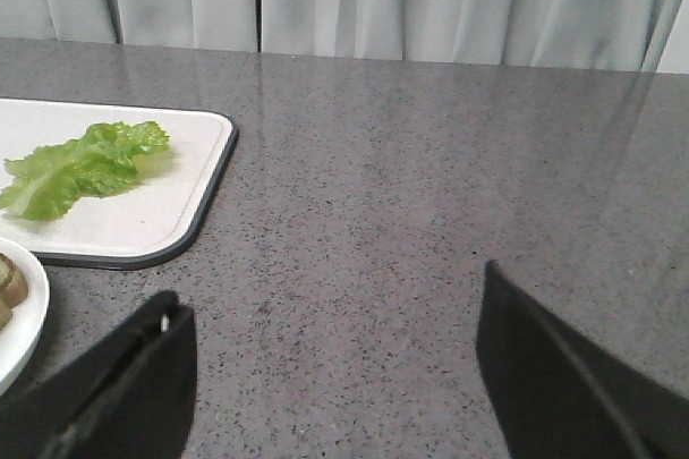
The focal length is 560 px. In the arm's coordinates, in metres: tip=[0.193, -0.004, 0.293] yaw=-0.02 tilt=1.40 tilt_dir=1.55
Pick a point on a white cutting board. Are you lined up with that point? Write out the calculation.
White cutting board: at (141, 227)
Spot straight below the gripper: below the image
Error right in the image ≈ -0.143 m
Error up in the image ≈ 0.263 m
Image right, in the arm's axes = (cos(yaw), sin(yaw)) = (cos(-0.02), sin(-0.02)) = (1.000, -0.020)
Image up, in the arm's axes = (-sin(yaw), cos(yaw)) = (0.020, 1.000)
Move = error right · image right + error up · image up = -0.143 · (1.000, -0.020) + 0.263 · (0.020, 1.000) = (-0.138, 0.266) m
New position = tip + move = (0.193, -0.004) + (-0.138, 0.266) = (0.055, 0.262) m
Length of the move = √((-0.138)² + 0.266²) = 0.300 m
Lined up (within 0.02 m)? 0.300 ≥ 0.02, so no
